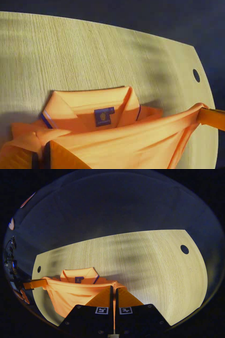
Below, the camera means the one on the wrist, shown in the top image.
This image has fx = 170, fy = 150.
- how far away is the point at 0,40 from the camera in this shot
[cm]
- 20.2 cm
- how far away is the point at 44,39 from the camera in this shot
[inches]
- 9.8 in
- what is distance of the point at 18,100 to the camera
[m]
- 0.201 m
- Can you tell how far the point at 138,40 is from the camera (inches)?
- 16.0 in
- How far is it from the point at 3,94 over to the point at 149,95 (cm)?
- 28.5 cm
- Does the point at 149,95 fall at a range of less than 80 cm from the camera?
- yep
